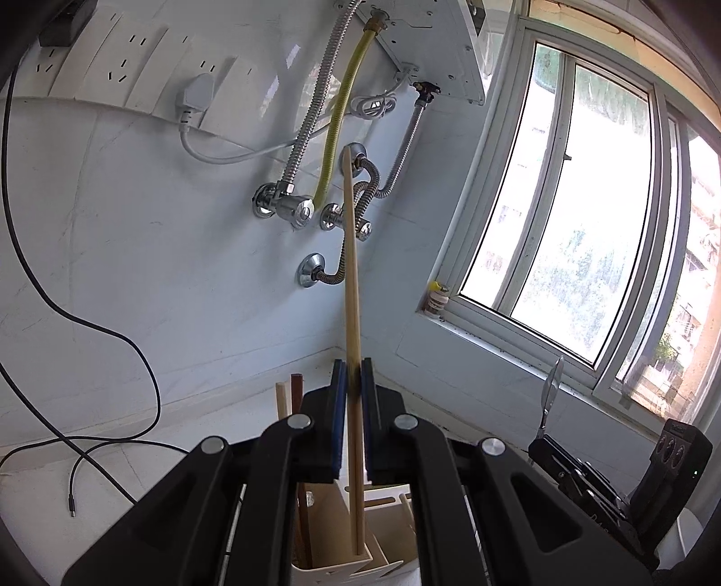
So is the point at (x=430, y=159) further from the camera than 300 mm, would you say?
Yes.
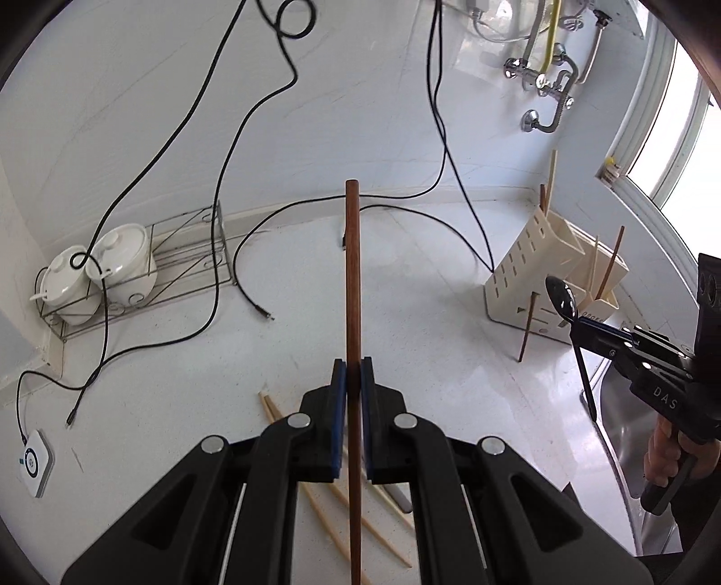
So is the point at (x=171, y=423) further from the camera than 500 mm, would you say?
No.
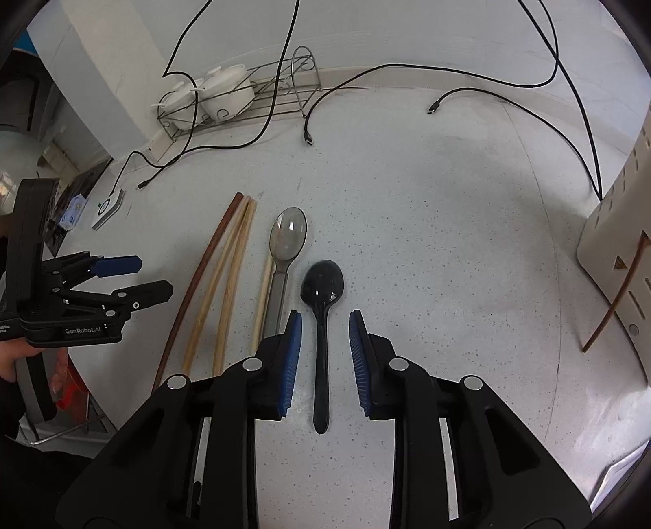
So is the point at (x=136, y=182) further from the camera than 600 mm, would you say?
No.
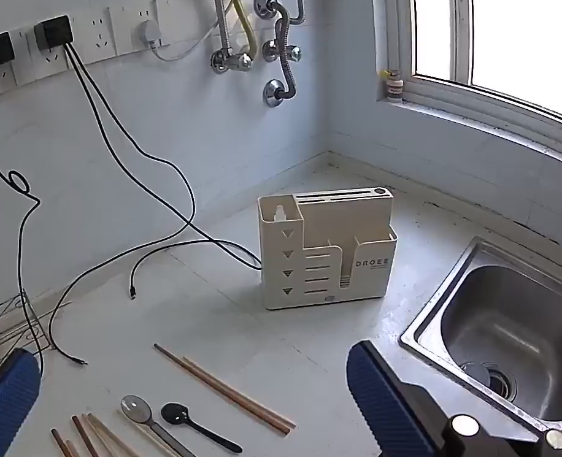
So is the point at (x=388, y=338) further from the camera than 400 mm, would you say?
Yes.
